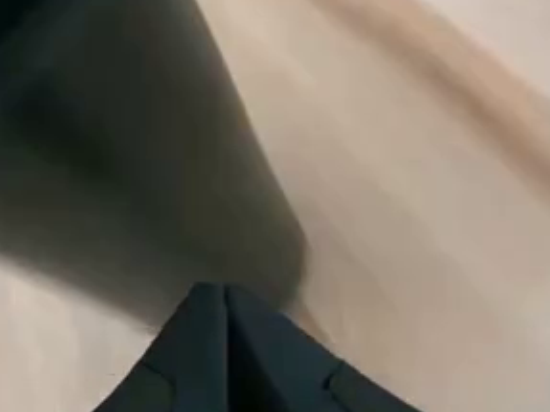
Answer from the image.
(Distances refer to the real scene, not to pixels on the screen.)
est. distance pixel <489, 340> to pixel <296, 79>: 11 centimetres
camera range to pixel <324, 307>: 19 centimetres
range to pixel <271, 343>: 8 centimetres
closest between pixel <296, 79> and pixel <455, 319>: pixel <455, 319>
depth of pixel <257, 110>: 23 centimetres
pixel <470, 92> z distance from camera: 21 centimetres
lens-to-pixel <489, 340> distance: 17 centimetres
